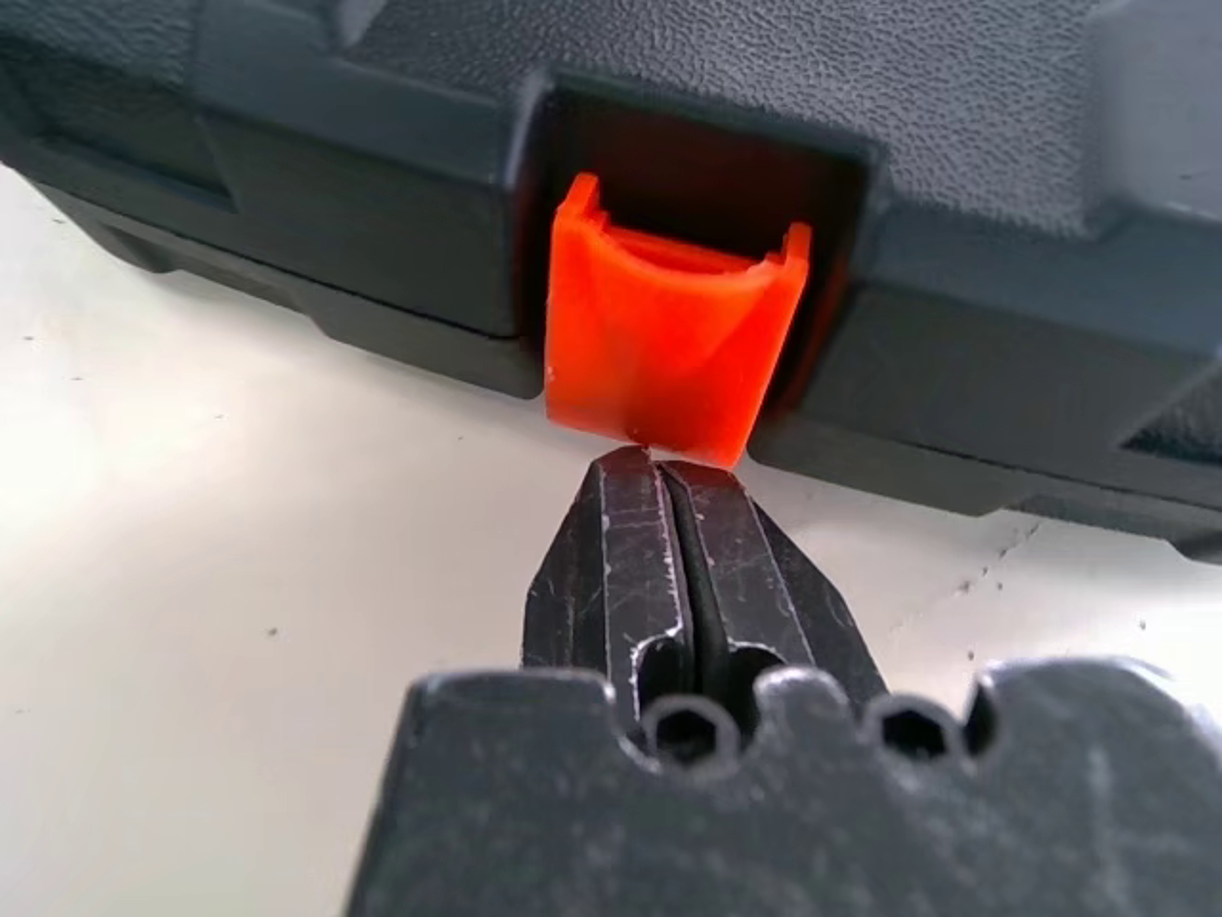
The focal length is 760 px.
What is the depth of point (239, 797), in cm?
10.0
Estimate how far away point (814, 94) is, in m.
0.07
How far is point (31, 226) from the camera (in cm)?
13.3
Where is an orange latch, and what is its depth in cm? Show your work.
Location: (673, 325)
Opposite edges: (547, 295), (781, 349)
Size in pixels = sqrt((781 - 547)**2 + (349 - 295)**2) = 240 px
Actual size ~ 2.3 cm
Distance = focal length * actual size / size in pixels = 760 * 2.3 / 240 = 7.3 cm
